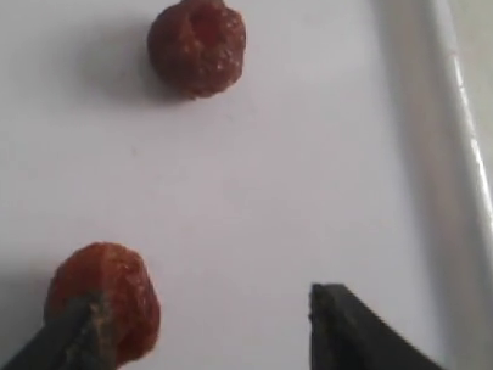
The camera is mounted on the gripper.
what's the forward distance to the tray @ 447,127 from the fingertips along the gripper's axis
75 mm.
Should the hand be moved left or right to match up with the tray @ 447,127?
Right.
